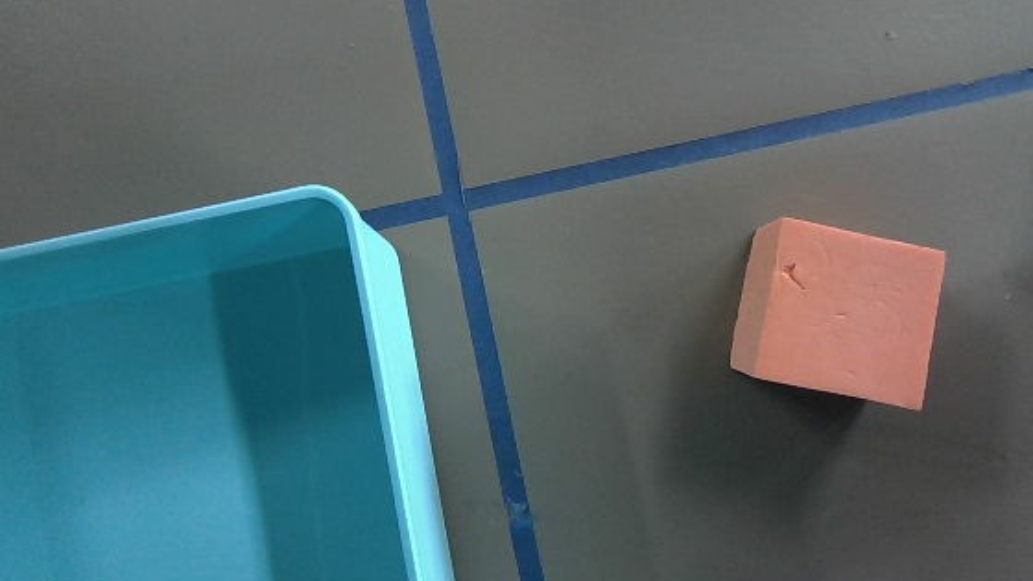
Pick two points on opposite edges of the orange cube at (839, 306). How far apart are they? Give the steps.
True size: about 5.9 cm
Endpoints: (823, 389), (855, 234)
Apparent size = sqrt((855 - 823)^2 + (389 - 234)^2) = 158 px
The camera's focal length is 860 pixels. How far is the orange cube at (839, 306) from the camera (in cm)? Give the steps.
Distance from the camera = focal length * true size / apparent size = 860 * 5.9 / 158 = 32.1 cm
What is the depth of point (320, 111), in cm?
38.3
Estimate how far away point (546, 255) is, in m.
0.378
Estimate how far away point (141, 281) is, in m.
0.362
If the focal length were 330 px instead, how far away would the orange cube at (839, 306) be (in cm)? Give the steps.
Distance from the camera = focal length * true size / apparent size = 330 * 5.9 / 158 = 12.3 cm
